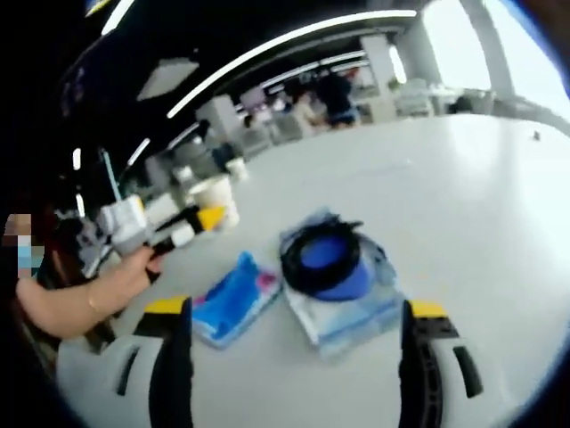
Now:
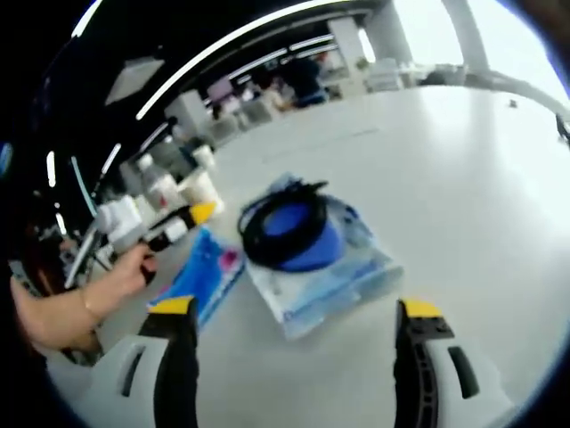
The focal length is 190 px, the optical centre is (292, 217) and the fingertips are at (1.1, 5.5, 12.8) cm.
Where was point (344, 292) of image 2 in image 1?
[370, 324]
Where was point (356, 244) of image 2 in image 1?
[382, 282]
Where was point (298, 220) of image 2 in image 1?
[334, 256]
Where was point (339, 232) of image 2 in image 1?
[369, 269]
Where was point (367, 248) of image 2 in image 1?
[391, 286]
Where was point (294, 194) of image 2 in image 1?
[331, 230]
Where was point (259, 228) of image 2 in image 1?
[297, 257]
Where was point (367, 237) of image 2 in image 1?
[392, 277]
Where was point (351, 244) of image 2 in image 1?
[378, 282]
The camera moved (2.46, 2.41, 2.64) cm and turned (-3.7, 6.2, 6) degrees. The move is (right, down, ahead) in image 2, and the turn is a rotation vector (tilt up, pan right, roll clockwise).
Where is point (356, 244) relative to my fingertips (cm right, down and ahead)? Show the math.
Match in image 1: (382, 282)
Lens distortion: too large to triangulate
Depth ≈ 16.7 cm
Right of the camera ≈ 5.9 cm
Down from the camera ≈ 2.5 cm
From the fingertips = (right, down, depth) − fingertips = (5.9, 2.5, 16.7) − (1.1, 5.5, 12.8) = (4.8, -3.0, 3.9) cm
Between the fingers? no
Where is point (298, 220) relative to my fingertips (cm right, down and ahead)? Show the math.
Match in image 1: (334, 256)
Lens distortion: small
Corrected for the turn = (334, 256) rotated by (3.7, -6.2, -6) degrees = (316, 239)
Disparity in y = 239 − 220 = 19 px
Pixels from centre = 239 − 217 = 22 px
Depth = (focal length × move down − pixels from centre × move ahead) / disparity = (190 × 2.41 − 22 × 2.64) / 19 = (457.9 − 58.08) / 19 = 399.82 / 19 = 21.0 cm
Right of the camera = (x − centre x) × depth / focal length = (298 − 292) × 21.0 / 190 = 0.7 cm
Down from the camera = (y − centre y) × depth / focal length = (220 − 217) × 21.0 / 190 = 0.3 cm
From the fingertips = (right, down, depth) − fingertips = (0.7, 0.3, 21.0) − (1.1, 5.5, 12.8) = (-0.4, -5.2, 8.2) cm
Between the fingers? no
